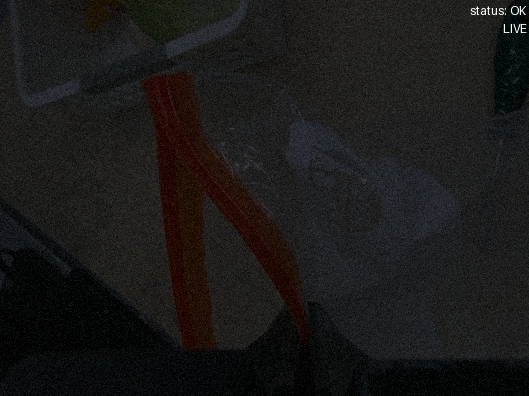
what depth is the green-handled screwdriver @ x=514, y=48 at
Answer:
The depth is 24.5 centimeters.
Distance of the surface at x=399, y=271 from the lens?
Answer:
Roughly 26.9 centimeters.
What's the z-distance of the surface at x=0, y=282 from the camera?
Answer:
I'd say 48.5 centimeters.
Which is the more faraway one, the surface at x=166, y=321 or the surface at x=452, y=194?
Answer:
The surface at x=166, y=321 is the farther one.
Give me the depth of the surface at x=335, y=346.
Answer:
Depth: 9.3 centimeters.
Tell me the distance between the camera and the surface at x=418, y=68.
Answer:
The camera is 29.5 centimeters from the surface at x=418, y=68.
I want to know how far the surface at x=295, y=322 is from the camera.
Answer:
About 11.0 centimeters from the camera.
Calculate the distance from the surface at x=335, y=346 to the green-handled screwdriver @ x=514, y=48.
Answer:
Just about 24.1 centimeters.
